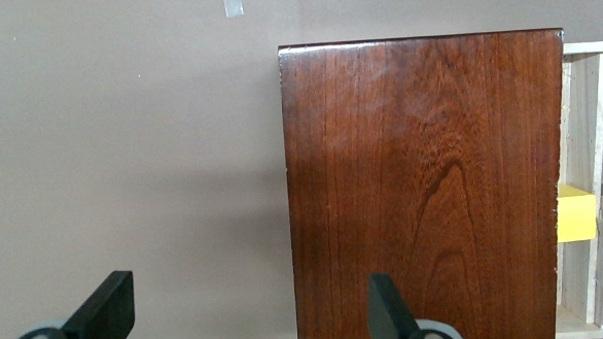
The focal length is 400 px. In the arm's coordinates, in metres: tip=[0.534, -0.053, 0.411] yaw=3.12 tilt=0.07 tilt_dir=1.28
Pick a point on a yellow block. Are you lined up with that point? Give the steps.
Yellow block: pixel (576, 204)
Spot straight below the gripper: (275, 128)
Gap right in the image ≈ 0.317 m
Gap up in the image ≈ -0.060 m
Image right, in the arm's axes = (cos(yaw), sin(yaw)) = (cos(3.12), sin(3.12)) = (-1.000, 0.022)
Image up, in the arm's axes = (-sin(yaw), cos(yaw)) = (-0.022, -1.000)
Move = gap right × image right + gap up × image up = 0.317 × (-1.000, 0.022) + (-0.060) × (-0.022, -1.000) = (-0.316, 0.067) m
Target = tip + move = (0.534, -0.053) + (-0.316, 0.067) = (0.218, 0.014) m
Distance to move = √((-0.316)² + 0.067²) = 0.323 m
Lined up (within 0.02 m)? 0.323 ≥ 0.02, so no
